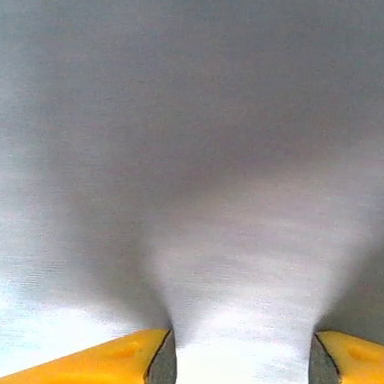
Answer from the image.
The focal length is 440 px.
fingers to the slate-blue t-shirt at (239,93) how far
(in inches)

2.3

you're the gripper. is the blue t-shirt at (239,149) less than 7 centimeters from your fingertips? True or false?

true

